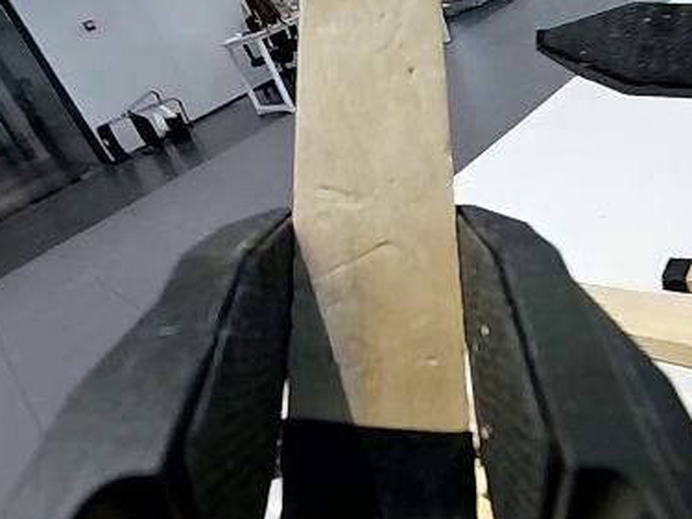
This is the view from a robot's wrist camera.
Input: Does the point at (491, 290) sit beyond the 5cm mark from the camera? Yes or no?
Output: yes
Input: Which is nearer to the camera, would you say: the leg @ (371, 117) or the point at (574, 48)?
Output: the leg @ (371, 117)
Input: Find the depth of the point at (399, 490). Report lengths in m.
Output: 0.09m
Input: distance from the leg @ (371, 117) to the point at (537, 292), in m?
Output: 0.05m
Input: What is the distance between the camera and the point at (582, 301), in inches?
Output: 3in
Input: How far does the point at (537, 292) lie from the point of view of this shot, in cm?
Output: 7cm
